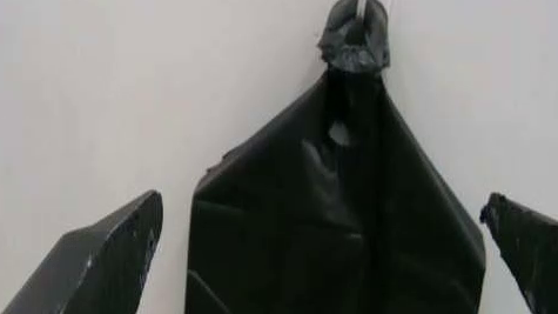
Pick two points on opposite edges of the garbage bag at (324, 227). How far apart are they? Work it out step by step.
True size ≈ 28.6 cm
Edges: (192, 218), (480, 238)
Apparent size = √((480 − 192)² + (238 − 218)²) = 289 px
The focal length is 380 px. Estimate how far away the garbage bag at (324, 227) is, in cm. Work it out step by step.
Depth = focal length × true size ÷ apparent size = 380 × 28.6 ÷ 289 = 37.6 cm
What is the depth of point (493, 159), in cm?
37.1
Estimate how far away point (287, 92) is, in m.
0.42
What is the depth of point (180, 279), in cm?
47.5
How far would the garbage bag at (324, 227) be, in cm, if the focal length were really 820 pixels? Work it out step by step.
Depth = focal length × true size ÷ apparent size = 820 × 28.6 ÷ 289 = 81.1 cm
